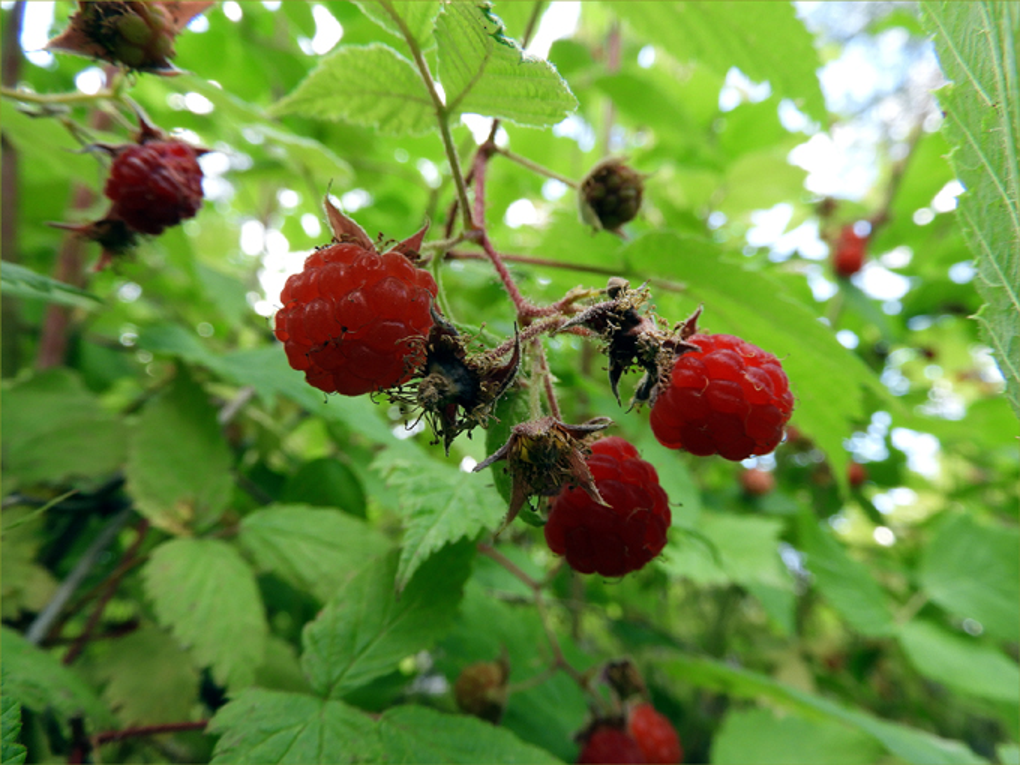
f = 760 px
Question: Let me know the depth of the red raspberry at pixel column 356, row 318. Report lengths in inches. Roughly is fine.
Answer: 3

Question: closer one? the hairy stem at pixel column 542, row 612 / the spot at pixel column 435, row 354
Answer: spot at pixel column 435, row 354

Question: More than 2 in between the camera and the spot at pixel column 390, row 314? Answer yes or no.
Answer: Yes.

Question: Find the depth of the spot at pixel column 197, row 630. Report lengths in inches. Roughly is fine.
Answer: 4

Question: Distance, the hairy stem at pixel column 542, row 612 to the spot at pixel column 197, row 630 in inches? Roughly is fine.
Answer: 2

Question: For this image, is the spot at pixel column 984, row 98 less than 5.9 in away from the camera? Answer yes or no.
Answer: Yes.

